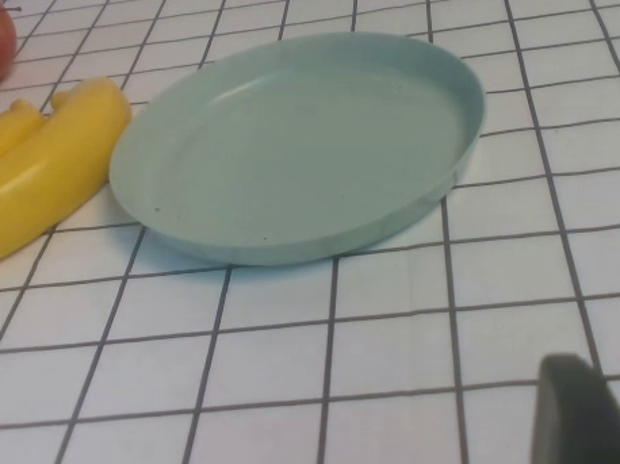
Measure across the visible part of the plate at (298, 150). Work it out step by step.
Real size ≈ 18.9 cm
Edges: (117, 195), (483, 104)
Size in the image = √((483 − 117)² + (195 − 104)²) = 377 px
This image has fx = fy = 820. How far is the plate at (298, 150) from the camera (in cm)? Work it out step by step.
Distance = focal length × real size / size in the image = 820 × 18.9 / 377 = 41.1 cm
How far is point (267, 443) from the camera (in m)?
0.296
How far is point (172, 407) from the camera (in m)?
0.317
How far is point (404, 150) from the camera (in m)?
0.418
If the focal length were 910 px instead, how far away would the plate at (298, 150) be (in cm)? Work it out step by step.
Distance = focal length × real size / size in the image = 910 × 18.9 / 377 = 45.6 cm
